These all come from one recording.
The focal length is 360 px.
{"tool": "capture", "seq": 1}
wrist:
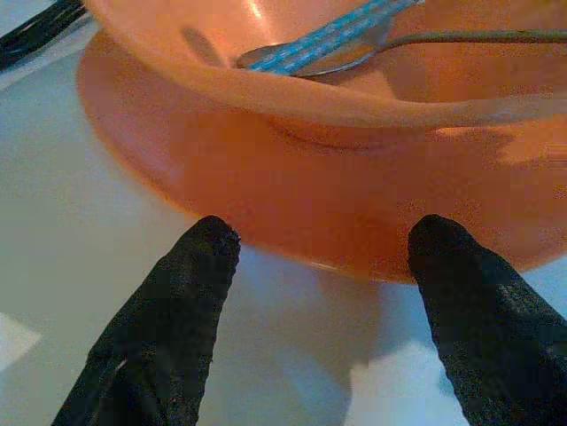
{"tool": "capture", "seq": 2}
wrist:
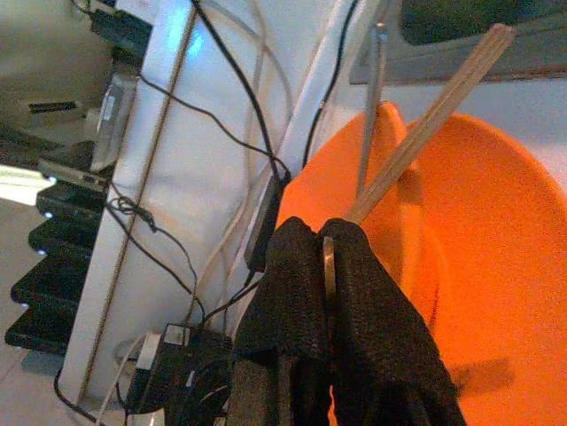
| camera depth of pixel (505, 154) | 5.8 inches |
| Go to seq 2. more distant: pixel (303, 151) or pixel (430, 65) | pixel (303, 151) |
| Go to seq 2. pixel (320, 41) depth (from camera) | 18.8 inches |
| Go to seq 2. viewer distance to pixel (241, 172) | 20.4 inches |
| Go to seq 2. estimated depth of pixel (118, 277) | 21.8 inches |
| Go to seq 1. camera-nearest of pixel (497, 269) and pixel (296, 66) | pixel (497, 269) |
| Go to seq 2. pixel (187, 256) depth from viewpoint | 21.7 inches |
